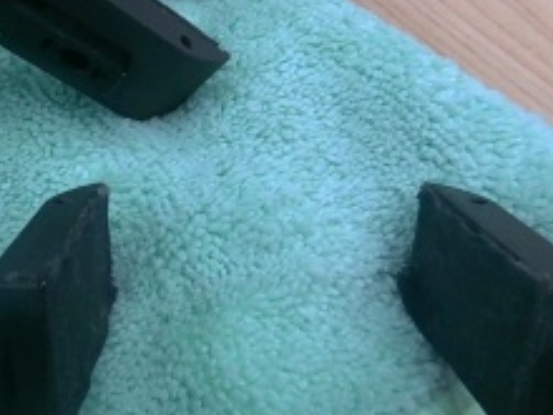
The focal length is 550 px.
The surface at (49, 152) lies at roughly 9.6 cm from the camera.
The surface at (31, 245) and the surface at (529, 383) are 6.3 cm apart.
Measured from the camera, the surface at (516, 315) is 6.9 cm away.
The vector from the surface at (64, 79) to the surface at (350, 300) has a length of 6.4 cm.
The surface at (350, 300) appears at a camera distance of 8.8 cm.
